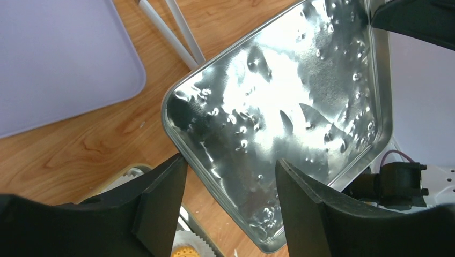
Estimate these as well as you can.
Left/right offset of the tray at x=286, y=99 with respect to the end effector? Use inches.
1.6 to the right

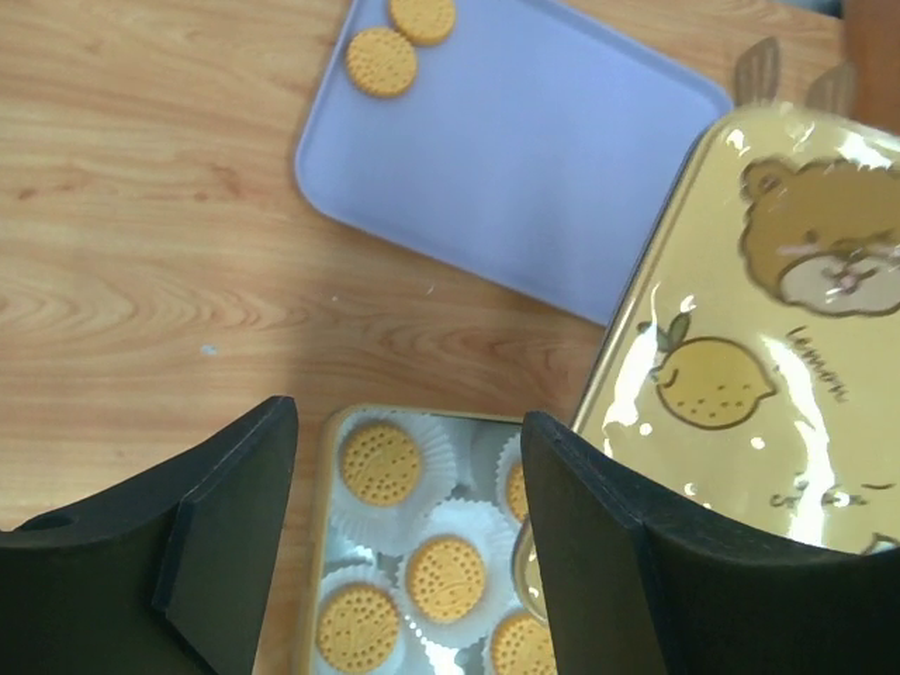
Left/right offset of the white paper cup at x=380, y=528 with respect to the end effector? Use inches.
0.7 to the left

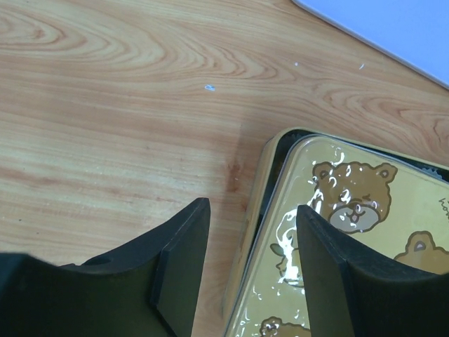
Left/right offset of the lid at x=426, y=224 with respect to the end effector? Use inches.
4.9 to the right

